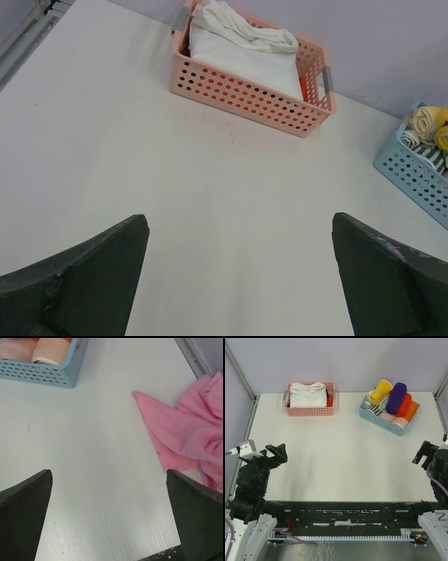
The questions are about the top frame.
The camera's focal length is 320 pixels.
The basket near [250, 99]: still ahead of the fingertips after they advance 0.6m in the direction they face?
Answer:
no
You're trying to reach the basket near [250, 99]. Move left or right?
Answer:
right
